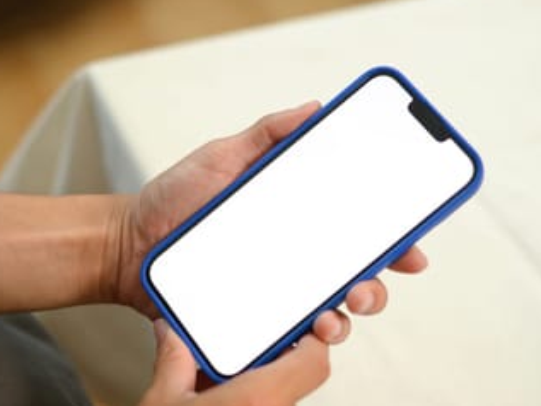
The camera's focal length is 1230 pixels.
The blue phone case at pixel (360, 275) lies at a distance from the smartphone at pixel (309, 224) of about 3.3 centimetres.
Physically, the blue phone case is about 14.4 centimetres in length.
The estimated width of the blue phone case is 6.6 centimetres.
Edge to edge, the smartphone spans 6.7 centimetres.
